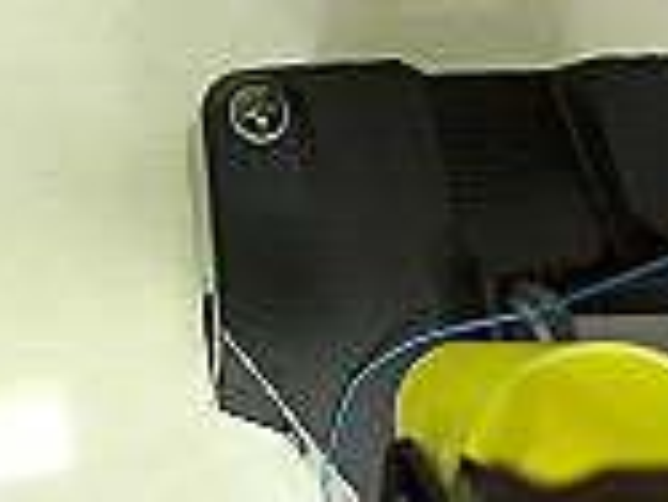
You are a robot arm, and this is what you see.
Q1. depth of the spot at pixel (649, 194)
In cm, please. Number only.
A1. 50.3

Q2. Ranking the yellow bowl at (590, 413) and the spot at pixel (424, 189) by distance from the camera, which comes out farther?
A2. spot at pixel (424, 189)

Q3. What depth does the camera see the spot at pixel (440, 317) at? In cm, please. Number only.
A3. 42.8

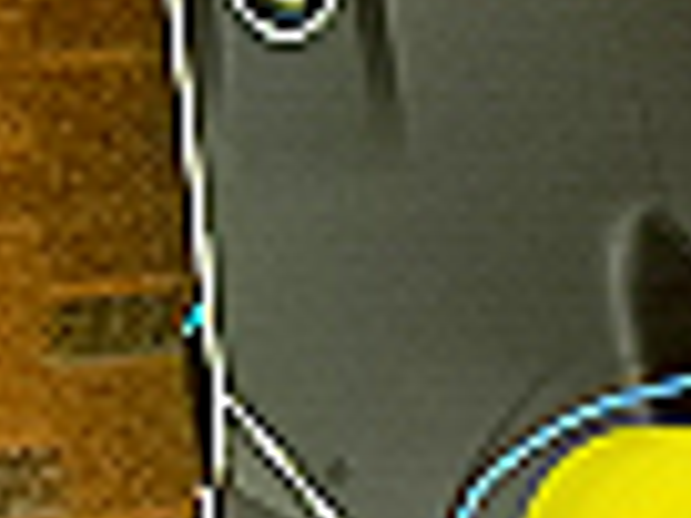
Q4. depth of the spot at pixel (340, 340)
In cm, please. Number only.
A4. 42.7

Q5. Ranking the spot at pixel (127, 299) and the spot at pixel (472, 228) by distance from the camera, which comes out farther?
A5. spot at pixel (127, 299)

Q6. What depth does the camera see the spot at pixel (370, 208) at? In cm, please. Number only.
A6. 44.2

